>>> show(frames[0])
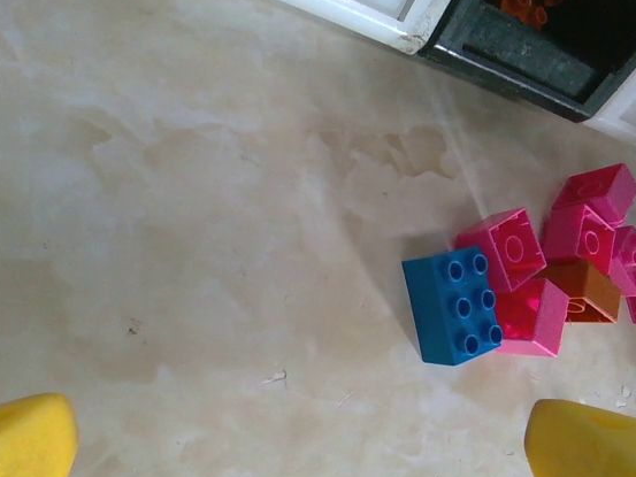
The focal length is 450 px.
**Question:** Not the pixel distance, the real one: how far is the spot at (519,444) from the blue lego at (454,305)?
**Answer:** About 0.10 meters

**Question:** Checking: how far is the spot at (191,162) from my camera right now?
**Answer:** About 0.17 meters

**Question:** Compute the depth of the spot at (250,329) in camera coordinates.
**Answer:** About 0.17 meters

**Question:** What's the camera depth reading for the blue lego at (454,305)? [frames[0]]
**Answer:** About 0.19 meters

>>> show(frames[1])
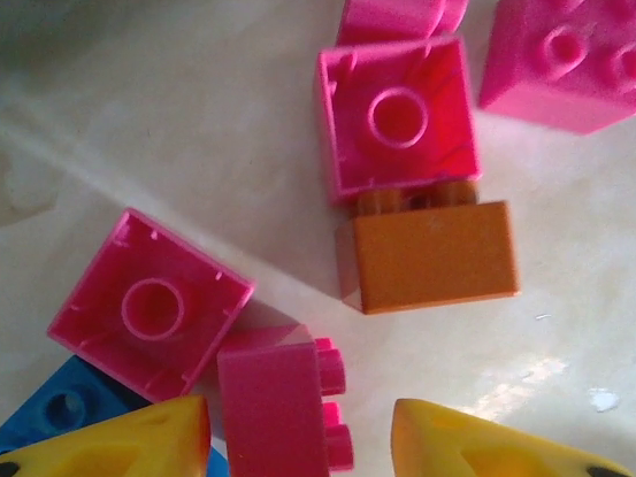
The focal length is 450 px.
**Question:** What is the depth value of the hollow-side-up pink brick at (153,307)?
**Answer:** About 0.10 meters

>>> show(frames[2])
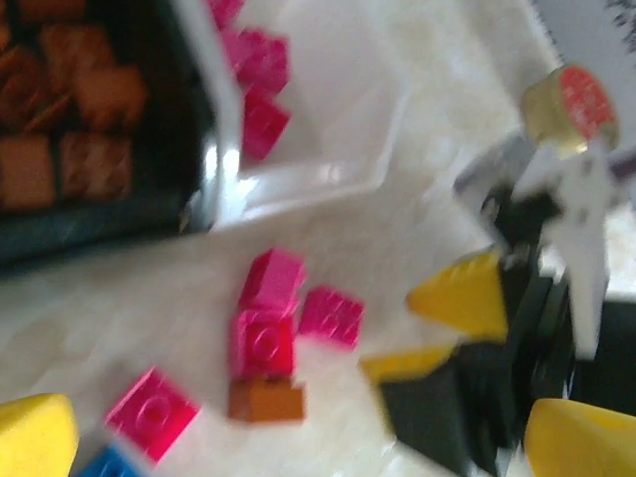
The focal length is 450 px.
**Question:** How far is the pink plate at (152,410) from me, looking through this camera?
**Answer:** About 0.20 meters

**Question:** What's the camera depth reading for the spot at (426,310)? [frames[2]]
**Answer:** About 0.27 meters

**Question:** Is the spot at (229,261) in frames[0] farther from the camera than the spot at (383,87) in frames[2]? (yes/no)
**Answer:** No

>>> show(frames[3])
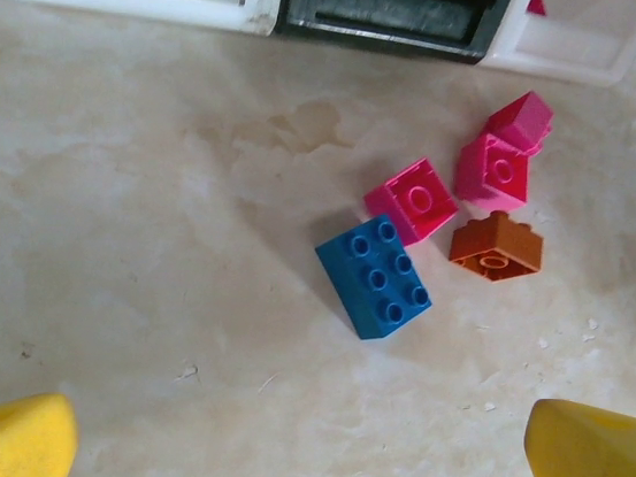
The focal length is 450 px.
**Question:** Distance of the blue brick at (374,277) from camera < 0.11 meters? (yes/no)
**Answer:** No

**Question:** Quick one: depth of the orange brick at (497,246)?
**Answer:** About 0.22 meters

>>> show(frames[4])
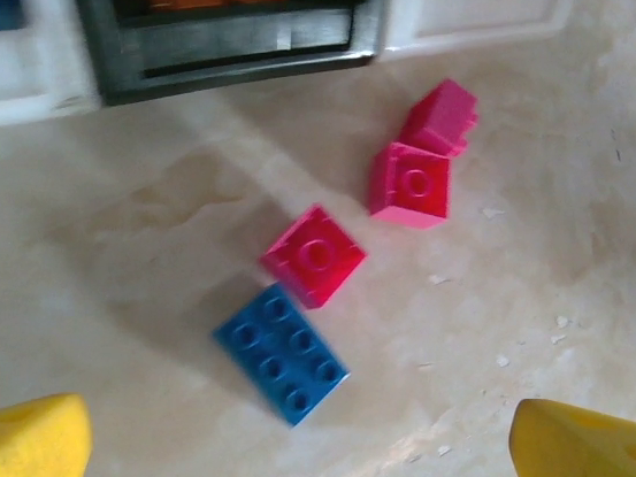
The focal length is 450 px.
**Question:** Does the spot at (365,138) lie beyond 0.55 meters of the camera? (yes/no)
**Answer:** No

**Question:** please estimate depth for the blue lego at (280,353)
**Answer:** About 0.17 meters

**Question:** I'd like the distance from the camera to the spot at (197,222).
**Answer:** About 0.19 meters

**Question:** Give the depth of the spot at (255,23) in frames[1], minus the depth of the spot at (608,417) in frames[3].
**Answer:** 0.04 meters

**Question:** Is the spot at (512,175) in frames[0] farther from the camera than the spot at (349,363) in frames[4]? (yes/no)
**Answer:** Yes

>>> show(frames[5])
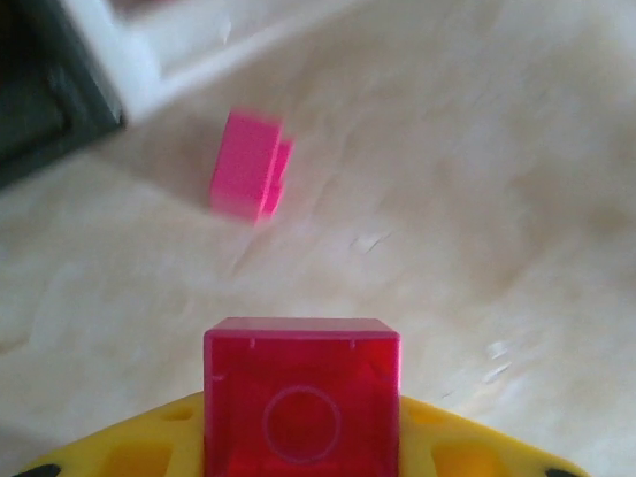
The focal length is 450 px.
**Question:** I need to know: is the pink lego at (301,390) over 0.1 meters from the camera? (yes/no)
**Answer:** No

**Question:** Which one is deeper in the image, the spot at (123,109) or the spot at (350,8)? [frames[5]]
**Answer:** The spot at (350,8)

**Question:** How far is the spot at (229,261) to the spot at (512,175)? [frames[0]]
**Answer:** About 0.18 meters

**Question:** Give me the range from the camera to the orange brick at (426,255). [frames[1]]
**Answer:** About 0.09 meters

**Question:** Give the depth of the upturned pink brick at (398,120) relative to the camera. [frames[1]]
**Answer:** About 0.10 meters

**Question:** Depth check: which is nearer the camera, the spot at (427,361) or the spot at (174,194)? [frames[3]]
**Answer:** The spot at (174,194)

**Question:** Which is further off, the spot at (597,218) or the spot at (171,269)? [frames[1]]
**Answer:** The spot at (597,218)

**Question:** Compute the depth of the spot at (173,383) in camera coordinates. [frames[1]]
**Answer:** About 0.09 meters

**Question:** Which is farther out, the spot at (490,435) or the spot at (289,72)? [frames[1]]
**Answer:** The spot at (289,72)

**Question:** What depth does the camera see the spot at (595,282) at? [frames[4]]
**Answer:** About 0.27 meters

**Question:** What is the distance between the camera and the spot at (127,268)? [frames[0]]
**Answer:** About 0.15 meters

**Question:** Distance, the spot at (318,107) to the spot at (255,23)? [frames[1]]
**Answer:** About 0.03 meters

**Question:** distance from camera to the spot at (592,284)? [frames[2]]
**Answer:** About 0.16 meters

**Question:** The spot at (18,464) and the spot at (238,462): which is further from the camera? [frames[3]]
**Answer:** The spot at (238,462)

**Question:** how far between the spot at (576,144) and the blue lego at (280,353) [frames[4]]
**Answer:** About 0.23 meters

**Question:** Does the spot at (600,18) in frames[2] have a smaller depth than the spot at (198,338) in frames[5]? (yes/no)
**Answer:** No

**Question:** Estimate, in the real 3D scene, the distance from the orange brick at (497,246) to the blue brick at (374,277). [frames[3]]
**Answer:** About 0.07 meters

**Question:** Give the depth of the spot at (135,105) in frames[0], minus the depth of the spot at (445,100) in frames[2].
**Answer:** -0.25 meters

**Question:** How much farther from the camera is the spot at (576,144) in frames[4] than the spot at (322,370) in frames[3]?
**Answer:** 0.09 meters

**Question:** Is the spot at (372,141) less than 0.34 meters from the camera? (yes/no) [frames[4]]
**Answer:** Yes

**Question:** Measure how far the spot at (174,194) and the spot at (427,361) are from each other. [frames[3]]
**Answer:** About 0.14 meters

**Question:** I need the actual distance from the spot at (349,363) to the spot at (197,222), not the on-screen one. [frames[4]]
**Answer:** About 0.09 meters

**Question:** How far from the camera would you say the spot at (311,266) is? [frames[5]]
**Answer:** About 0.19 meters

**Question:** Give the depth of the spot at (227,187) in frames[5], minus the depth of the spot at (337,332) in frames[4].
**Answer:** -0.05 meters

